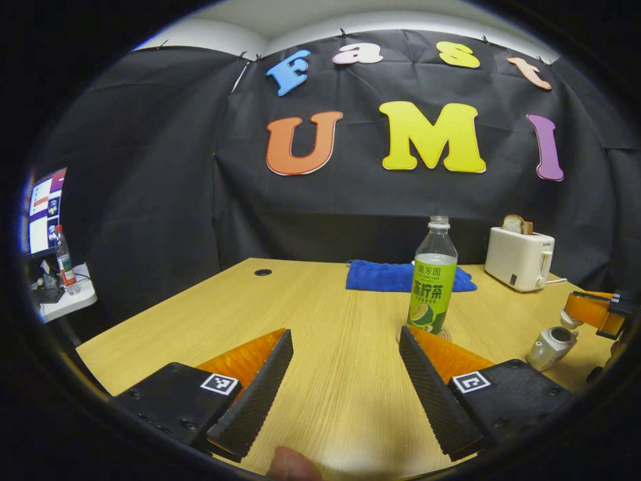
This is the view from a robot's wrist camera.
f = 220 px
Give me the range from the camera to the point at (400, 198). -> Approximately 0.583 m
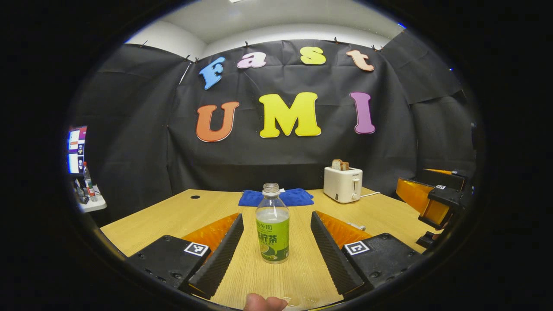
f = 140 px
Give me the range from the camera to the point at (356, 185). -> Approximately 0.468 m
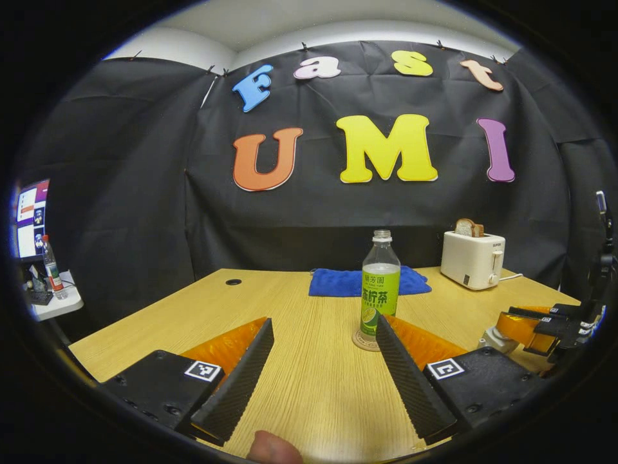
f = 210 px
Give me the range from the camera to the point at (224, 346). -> Approximately 0.097 m
